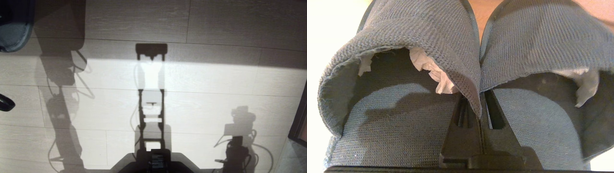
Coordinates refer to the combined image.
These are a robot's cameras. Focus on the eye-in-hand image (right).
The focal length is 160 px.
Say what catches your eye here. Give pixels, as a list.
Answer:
- slippers (422, 31)

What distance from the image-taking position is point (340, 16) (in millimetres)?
430
